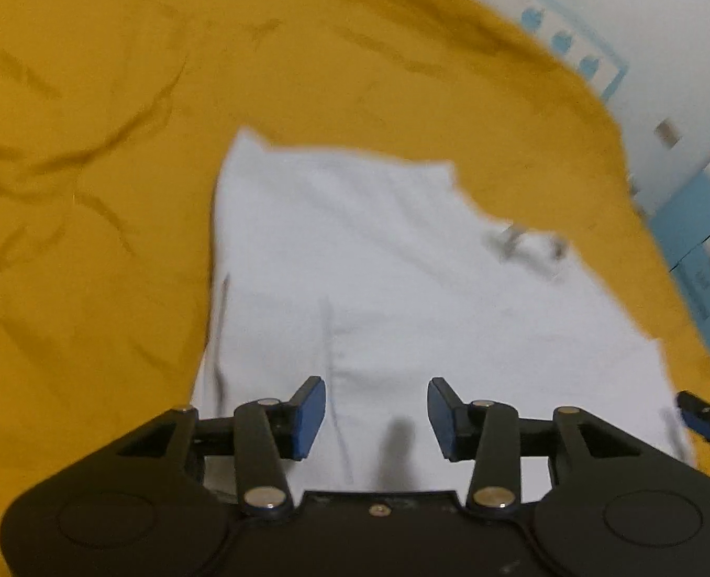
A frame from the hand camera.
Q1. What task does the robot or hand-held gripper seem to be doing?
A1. It seems to be handling or folding a piece of cloth laid out on a larger sheet of fabric.

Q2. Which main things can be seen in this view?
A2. A white cloth, a mustard-yellow sheet, a black gripper and some blue items in the background

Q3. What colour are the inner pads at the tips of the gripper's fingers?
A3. Dark blue

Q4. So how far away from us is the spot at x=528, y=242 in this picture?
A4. About 31.9 centimetres.

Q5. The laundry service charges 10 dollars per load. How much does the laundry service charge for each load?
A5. The laundry service charges 10 dollars per load.

